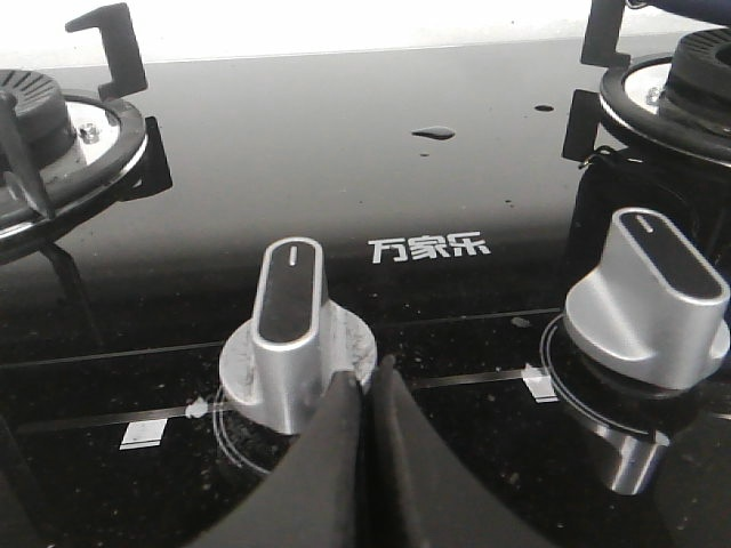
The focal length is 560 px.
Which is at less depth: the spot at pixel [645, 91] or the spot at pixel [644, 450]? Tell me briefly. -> The spot at pixel [644, 450].
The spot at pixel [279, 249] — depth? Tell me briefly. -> 6.3 inches from the camera.
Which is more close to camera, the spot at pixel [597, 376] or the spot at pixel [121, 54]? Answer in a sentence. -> That's the spot at pixel [597, 376].
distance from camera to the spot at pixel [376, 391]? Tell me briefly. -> Roughly 4.0 inches.
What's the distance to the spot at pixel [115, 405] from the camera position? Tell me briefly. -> Around 6.6 inches.
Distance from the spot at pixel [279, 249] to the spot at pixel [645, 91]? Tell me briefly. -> About 11.3 inches apart.
